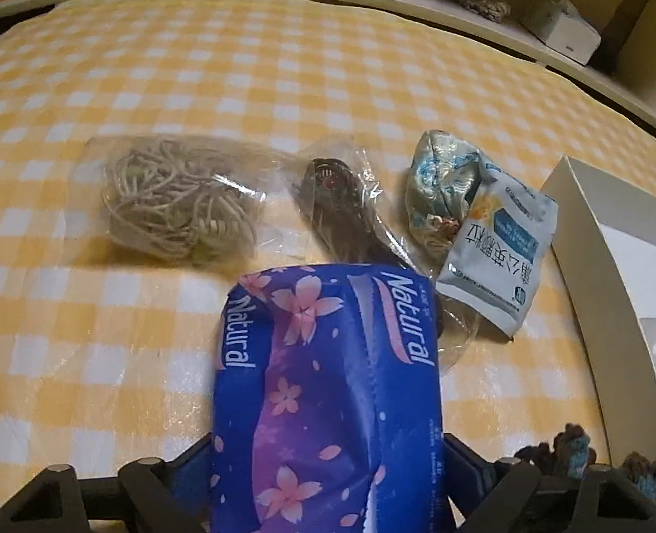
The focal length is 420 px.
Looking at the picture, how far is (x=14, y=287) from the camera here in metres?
0.167

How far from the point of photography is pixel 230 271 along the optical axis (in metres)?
0.206

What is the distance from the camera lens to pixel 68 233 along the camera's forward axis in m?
0.193

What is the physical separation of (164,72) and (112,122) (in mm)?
77

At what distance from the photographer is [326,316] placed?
129 mm

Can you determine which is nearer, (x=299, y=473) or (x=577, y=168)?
(x=299, y=473)

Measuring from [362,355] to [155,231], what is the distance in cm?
12.0

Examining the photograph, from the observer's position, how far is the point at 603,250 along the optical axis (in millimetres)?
220

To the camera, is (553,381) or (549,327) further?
(549,327)

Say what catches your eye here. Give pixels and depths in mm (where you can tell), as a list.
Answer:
- tissue pack [325, 388]: 119 mm
- blue pouch [437, 183]: 235 mm
- sachet [493, 254]: 214 mm
- checked cloth [52, 328]: 162 mm
- dark bag [337, 198]: 231 mm
- cord bag [175, 204]

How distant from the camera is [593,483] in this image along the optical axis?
0.072m

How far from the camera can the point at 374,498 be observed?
0.103 metres

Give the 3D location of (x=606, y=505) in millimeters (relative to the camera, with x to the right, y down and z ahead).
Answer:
(66, 52, 69)

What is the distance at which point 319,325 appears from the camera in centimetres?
12.8

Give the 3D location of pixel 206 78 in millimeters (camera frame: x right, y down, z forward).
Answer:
(-95, -154, 299)

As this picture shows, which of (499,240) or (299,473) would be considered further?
(499,240)

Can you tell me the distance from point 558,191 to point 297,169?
190mm

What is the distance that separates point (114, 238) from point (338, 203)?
12.0cm
